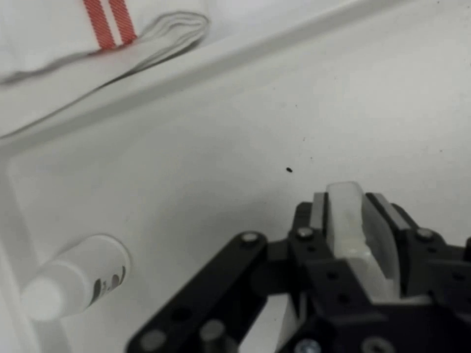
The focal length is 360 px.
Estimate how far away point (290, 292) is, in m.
0.123
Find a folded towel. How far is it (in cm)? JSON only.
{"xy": [48, 43], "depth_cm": 23.2}
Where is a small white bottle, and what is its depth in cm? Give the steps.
Position in the image: (83, 275)
Endpoints: (26, 312), (124, 248)
Apparent size = sqrt((124 - 26)**2 + (312 - 248)**2) = 117 px
Real size ~ 7.7 cm
Depth = focal length * real size / apparent size = 360 * 7.7 / 117 = 23.7 cm
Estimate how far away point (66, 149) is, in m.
0.284
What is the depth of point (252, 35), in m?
0.245
